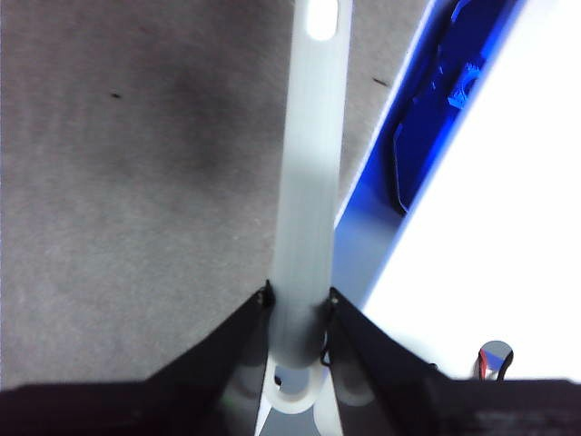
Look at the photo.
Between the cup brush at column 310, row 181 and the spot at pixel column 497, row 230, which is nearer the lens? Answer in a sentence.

Of the two, the spot at pixel column 497, row 230 and the cup brush at column 310, row 181, the one nearest the camera is the cup brush at column 310, row 181.

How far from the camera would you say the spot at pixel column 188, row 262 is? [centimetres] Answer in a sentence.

Measured from the camera, the spot at pixel column 188, row 262 is 26.6 cm away.

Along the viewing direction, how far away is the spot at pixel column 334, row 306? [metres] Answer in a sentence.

The distance from the camera to the spot at pixel column 334, row 306 is 0.115 m.

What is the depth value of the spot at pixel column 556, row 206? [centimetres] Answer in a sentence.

The distance from the camera to the spot at pixel column 556, row 206 is 22.0 cm.

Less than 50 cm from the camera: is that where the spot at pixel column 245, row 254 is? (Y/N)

Y

